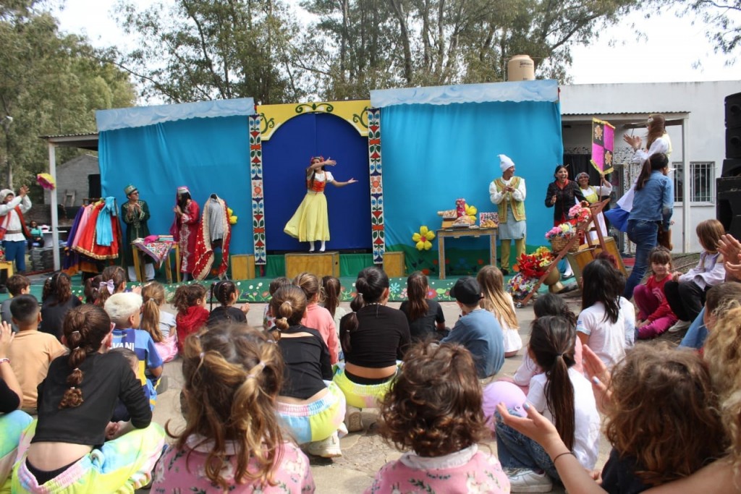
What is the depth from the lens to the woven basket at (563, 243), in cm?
636.7
